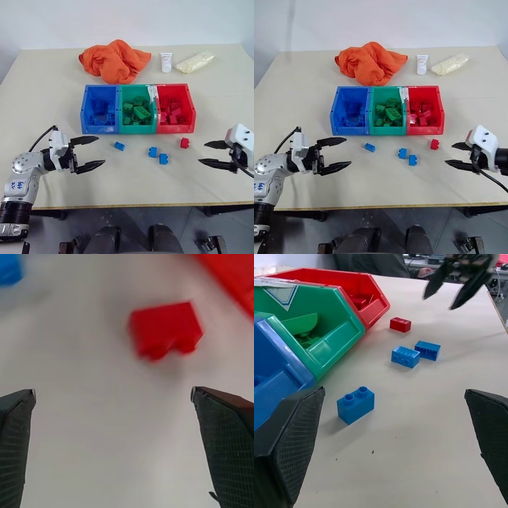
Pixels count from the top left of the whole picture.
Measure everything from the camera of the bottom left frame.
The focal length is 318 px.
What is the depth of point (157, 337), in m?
0.150
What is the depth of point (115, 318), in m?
0.172
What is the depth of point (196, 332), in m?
0.151
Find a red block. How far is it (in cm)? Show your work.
Position in the image: (166, 329)
Endpoints: (161, 305), (170, 351)
Apparent size = sqrt((170 - 161)**2 + (351 - 305)**2) = 47 px
True size ~ 2.4 cm
Depth = focal length * true size / apparent size = 318 * 2.4 / 47 = 16.2 cm
